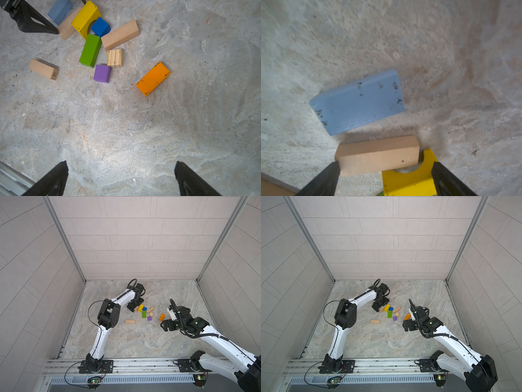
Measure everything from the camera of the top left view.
**Question:** How far is the spot at pixel (223, 102) to the dark-blue cube near (101, 27)? A rough figure will do.
**Answer:** It comes to 0.27 m.

**Question:** How far is the spot at pixel (14, 187) to the spot at pixel (107, 152)? A rough figure will do.
**Answer:** It comes to 0.26 m.

**Question:** How far is the spot at pixel (30, 164) to the spot at pixel (129, 59)? A rough figure will do.
**Answer:** It comes to 0.33 m.

**Question:** How far is the spot at pixel (168, 83) to the spot at pixel (129, 16)? A rough figure will do.
**Answer:** It comes to 0.16 m.

**Question:** Check whether the distance from the camera to the dark-blue cube near (101, 27) exceeds 0.58 m. (yes/no)
**Answer:** No.

**Question:** Tell me which of the spot at pixel (129, 16) and the spot at pixel (223, 102) sits nearer to the lens.
**Answer:** The spot at pixel (223, 102) is closer.

**Question:** depth from camera for the spot at pixel (107, 152)
A rough figure will do.
**Answer:** 0.22 m, roughly.

